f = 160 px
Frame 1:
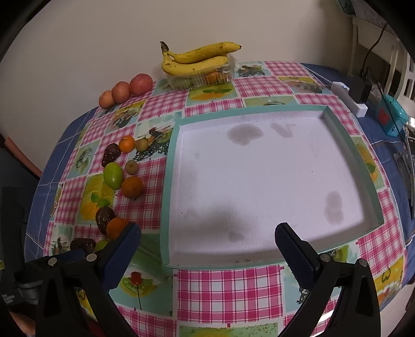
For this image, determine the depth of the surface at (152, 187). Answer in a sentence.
Measured from the camera, the surface at (152, 187) is 24.3 centimetres away.
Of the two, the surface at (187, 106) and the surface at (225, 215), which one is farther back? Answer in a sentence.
Of the surface at (187, 106) and the surface at (225, 215), the one with the larger depth is the surface at (187, 106).
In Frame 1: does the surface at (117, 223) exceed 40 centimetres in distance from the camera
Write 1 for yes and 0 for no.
0
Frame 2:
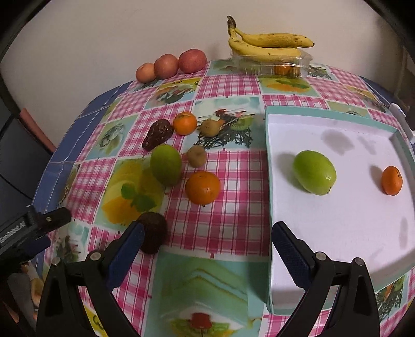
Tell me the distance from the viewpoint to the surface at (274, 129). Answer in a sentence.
The range from the camera to the surface at (274, 129) is 20.0 centimetres.
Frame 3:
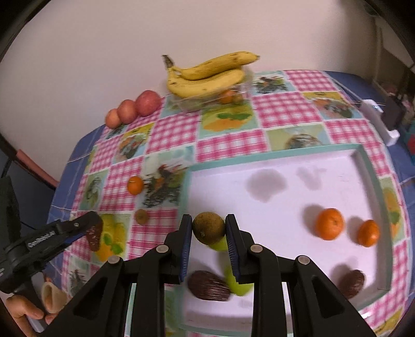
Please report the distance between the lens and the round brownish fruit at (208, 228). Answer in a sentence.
Judging by eye, the round brownish fruit at (208, 228) is 11.1 centimetres from the camera.
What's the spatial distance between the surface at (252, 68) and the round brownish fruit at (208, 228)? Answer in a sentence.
The actual distance between the surface at (252, 68) and the round brownish fruit at (208, 228) is close to 45.3 centimetres.
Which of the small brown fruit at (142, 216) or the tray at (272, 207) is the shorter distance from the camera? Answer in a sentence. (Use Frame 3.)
Comparing the small brown fruit at (142, 216) with the tray at (272, 207), the nearer to the camera is the tray.
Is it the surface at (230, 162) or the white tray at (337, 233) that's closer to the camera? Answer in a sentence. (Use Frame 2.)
Looking at the surface at (230, 162) and the white tray at (337, 233), the camera sits closer to the white tray at (337, 233).
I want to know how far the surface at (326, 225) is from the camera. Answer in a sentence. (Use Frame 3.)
The surface at (326, 225) sits 13.5 centimetres from the camera.
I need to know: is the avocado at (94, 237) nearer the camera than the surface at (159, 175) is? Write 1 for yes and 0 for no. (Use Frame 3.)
1
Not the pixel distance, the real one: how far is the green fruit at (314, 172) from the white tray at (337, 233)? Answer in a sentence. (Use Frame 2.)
Going straight from the green fruit at (314, 172) to the white tray at (337, 233) covers 7.2 centimetres.
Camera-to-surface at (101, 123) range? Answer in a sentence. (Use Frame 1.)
The depth at the surface at (101, 123) is 40.7 centimetres.
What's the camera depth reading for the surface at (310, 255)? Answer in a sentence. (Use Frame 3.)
The range from the camera to the surface at (310, 255) is 14.9 centimetres.
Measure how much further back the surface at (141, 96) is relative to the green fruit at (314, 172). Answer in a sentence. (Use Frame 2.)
The offset in depth of the surface at (141, 96) relative to the green fruit at (314, 172) is 22.8 centimetres.
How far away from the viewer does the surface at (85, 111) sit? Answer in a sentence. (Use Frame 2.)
The range from the camera to the surface at (85, 111) is 48.8 centimetres.
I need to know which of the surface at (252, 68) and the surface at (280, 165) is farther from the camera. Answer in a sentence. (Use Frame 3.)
Checking the surface at (252, 68) against the surface at (280, 165), the farther from the camera turns out to be the surface at (252, 68).
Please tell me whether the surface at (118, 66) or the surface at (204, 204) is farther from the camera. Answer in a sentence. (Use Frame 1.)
Looking at the surface at (118, 66) and the surface at (204, 204), the one further back is the surface at (118, 66).
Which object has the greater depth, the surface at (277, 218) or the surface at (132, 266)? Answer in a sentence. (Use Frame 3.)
Measured from the camera, the farther of the surface at (277, 218) and the surface at (132, 266) is the surface at (277, 218).
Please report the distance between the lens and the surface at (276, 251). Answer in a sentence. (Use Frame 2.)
In camera coordinates, the surface at (276, 251) has a depth of 12.7 centimetres.
